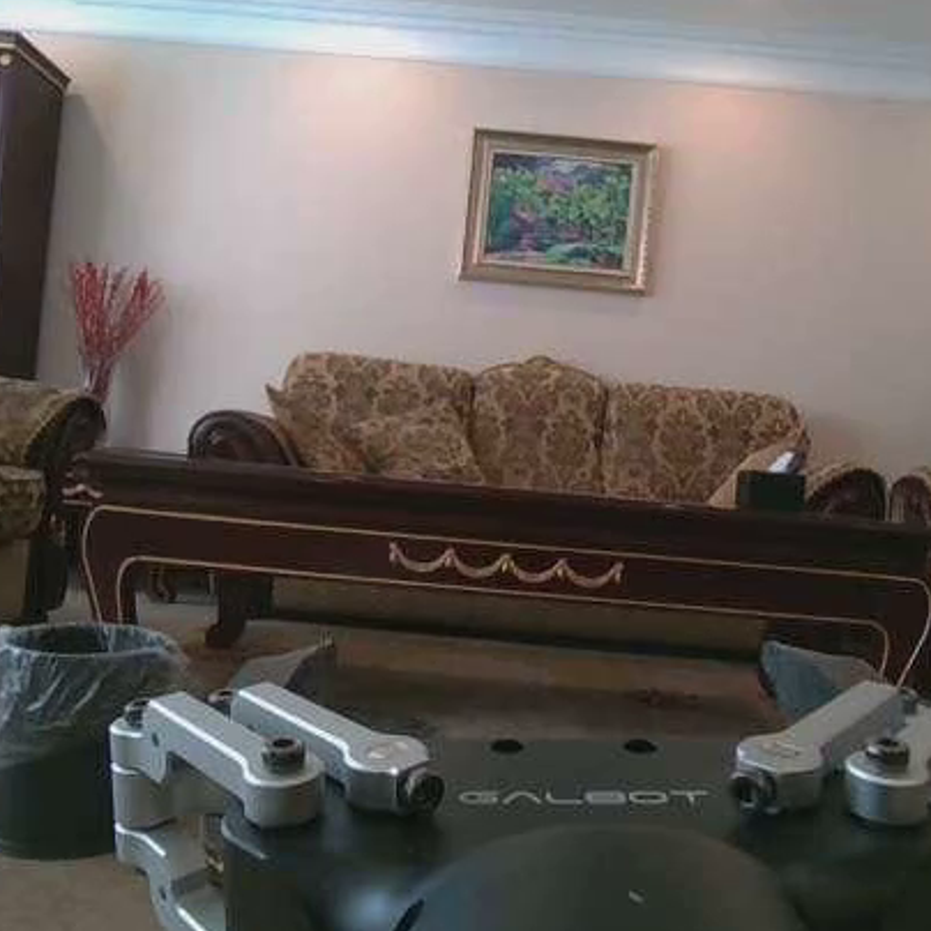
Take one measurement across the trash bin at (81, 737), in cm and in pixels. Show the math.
True span ≈ 32.4 cm
Edges: (81, 625), (81, 856)
Span in the image = 856 − 625 = 231 px
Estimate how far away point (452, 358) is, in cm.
387.1
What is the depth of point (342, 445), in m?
3.217
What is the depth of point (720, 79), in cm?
389.7
